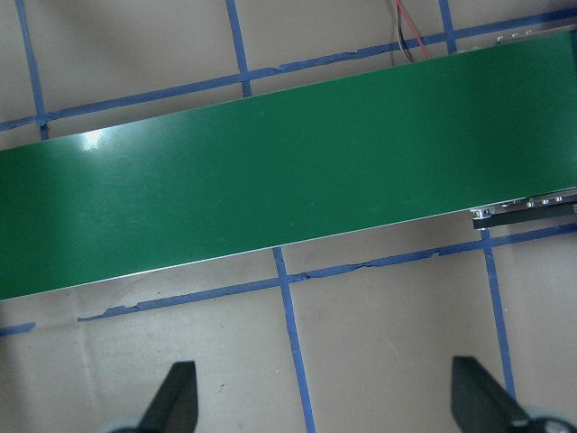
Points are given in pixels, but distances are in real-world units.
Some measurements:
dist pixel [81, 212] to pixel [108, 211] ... 3 cm
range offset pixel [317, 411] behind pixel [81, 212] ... 8 cm
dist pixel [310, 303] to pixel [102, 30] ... 40 cm
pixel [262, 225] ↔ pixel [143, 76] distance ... 23 cm
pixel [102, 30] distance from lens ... 48 cm
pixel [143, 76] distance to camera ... 48 cm
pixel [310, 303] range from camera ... 49 cm
